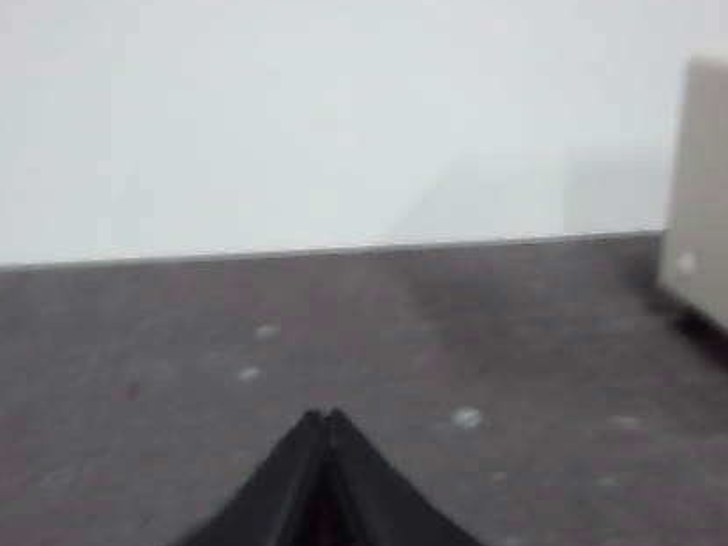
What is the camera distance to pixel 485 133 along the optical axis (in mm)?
789

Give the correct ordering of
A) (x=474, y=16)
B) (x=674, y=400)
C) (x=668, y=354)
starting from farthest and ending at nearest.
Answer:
(x=474, y=16)
(x=668, y=354)
(x=674, y=400)

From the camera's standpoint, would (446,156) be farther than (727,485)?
Yes

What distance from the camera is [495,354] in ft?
1.868

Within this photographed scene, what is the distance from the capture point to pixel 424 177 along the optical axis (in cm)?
79.5

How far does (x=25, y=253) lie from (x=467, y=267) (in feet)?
1.357

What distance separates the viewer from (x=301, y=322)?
617mm

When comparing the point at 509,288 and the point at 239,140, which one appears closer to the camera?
the point at 509,288

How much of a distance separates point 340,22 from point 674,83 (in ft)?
1.097

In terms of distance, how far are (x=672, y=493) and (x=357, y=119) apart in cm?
46.0

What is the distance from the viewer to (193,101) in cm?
72.7

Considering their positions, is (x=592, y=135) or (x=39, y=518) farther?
(x=592, y=135)

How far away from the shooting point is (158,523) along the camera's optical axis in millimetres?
385

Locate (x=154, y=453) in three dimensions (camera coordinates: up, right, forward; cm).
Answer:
(-10.1, -11.7, 44.3)

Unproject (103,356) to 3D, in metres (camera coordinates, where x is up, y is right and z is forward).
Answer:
(-0.059, -0.184, 0.559)

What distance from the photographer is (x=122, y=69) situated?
0.706 meters

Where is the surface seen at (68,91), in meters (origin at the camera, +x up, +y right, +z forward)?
(0.162, -0.263, 0.703)

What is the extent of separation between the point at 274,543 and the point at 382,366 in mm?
464

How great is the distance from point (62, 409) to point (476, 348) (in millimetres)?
281

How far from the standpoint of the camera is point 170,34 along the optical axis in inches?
27.67

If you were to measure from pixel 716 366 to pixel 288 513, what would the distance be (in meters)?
0.521

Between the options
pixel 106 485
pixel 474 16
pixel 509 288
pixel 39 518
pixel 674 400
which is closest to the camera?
pixel 39 518

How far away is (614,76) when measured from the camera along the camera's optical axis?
0.788m
